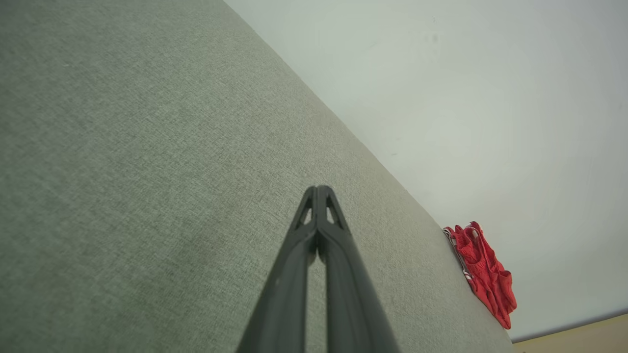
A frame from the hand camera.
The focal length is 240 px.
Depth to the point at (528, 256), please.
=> Approx. 76.8 cm
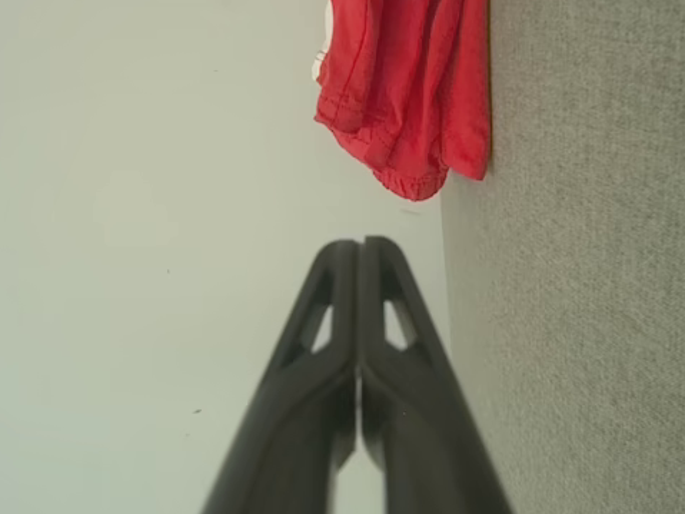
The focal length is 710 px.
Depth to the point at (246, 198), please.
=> Approx. 61.8 cm
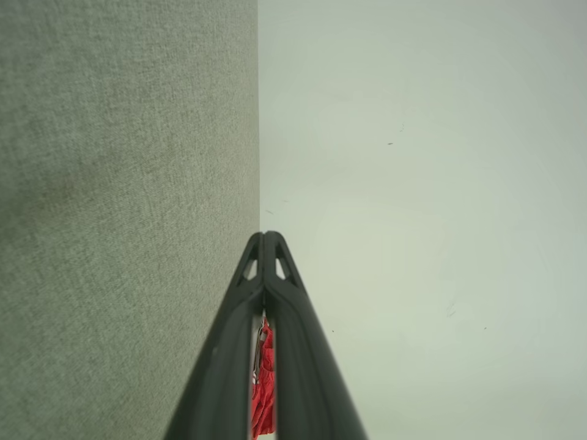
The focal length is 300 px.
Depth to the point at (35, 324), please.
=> Approx. 9.4 cm
